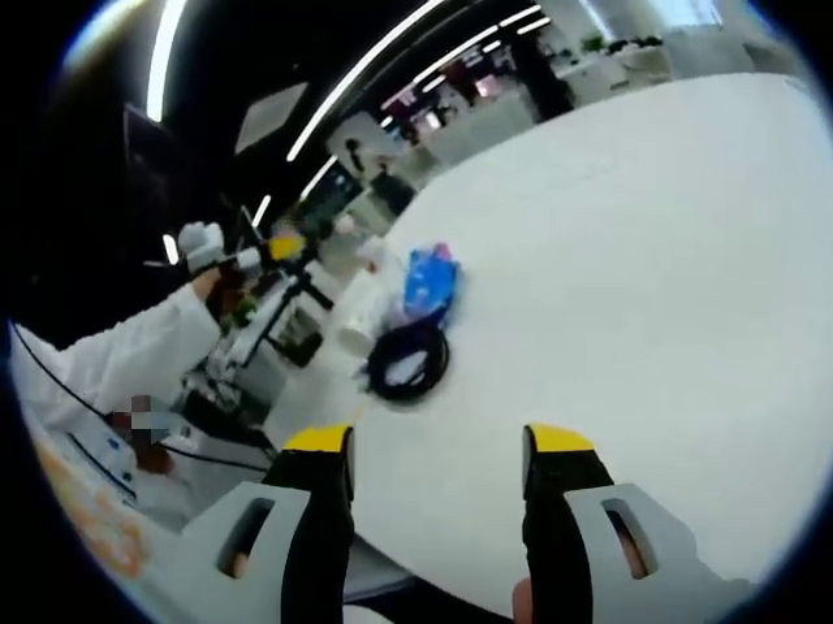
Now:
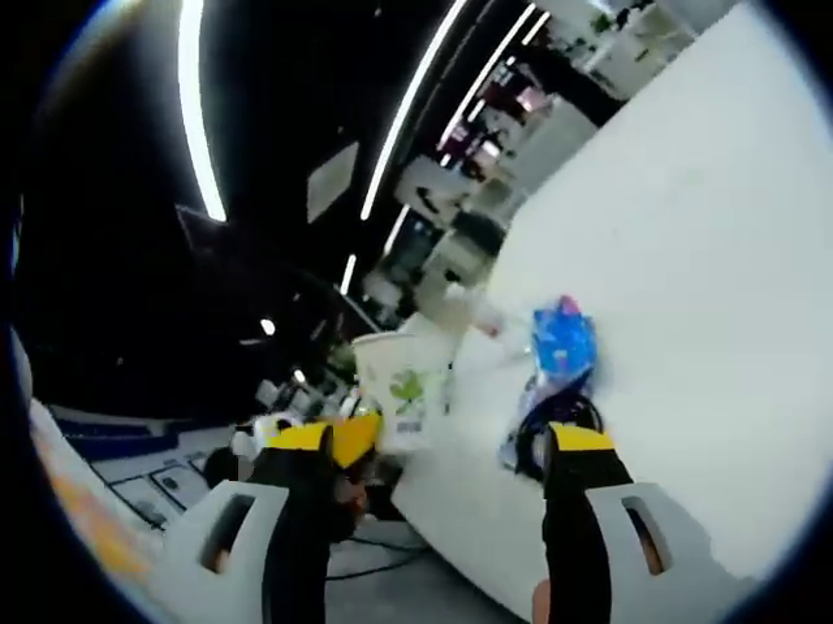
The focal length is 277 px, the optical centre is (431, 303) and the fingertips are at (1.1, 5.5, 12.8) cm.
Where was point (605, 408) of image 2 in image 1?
[457, 342]
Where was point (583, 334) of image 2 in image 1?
[448, 277]
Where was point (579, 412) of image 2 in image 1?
[432, 344]
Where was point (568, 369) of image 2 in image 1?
[424, 304]
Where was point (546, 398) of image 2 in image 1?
[399, 326]
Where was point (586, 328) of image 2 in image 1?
[452, 272]
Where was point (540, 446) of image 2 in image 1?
[396, 372]
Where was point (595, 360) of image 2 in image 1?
[453, 300]
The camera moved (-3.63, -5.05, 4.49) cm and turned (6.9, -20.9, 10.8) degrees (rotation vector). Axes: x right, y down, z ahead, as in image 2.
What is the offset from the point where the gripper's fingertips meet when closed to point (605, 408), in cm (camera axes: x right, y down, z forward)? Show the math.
Match in image 1: (457, 342)
Lens distortion: too large to triangulate
Estimated depth ≈ 24.7 cm
Right of the camera ≈ 19.4 cm
Down from the camera ≈ 11.8 cm
Offset = (right, down, depth) - fingertips = (19.4, 11.8, 24.7) - (1.1, 5.5, 12.8) = (18.3, 6.3, 11.9) cm
If I closed now, would that point be between the fingertips? no
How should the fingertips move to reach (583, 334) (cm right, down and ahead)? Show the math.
Match in image 1: (448, 277)
Lens distortion: too large to triangulate
Estimated depth ≈ 31.1 cm
Right of the camera ≈ 19.3 cm
Down from the camera ≈ 3.9 cm
Offset = (right, down, depth) - fingertips = (19.3, 3.9, 31.1) - (1.1, 5.5, 12.8) = (18.2, -1.6, 18.3) cm
If I closed now, would that point be between the fingertips? no
